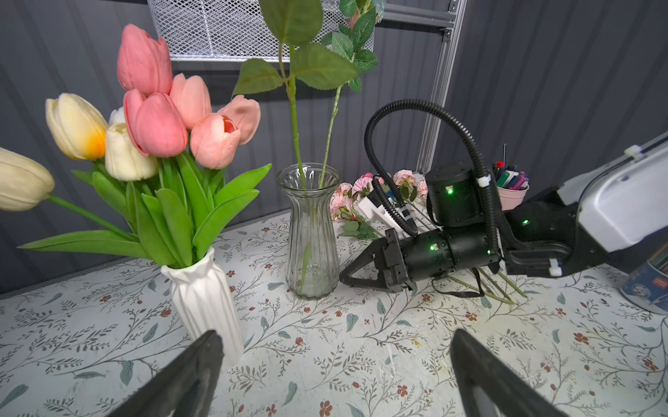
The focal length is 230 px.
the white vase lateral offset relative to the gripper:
Left: 5.7 inches
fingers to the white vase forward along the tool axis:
4.9 inches
